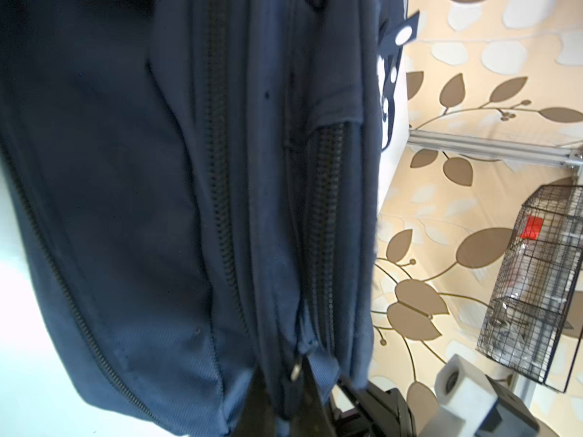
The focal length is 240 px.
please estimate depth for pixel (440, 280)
Approximately 68.1 cm.
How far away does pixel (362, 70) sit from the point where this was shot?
Around 6.8 cm.
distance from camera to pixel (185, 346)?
Looks like 11.6 cm.
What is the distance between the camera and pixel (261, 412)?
It's roughly 6.2 cm from the lens.
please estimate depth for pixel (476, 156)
72.6 cm.
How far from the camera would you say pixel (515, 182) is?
66.8 cm, roughly.
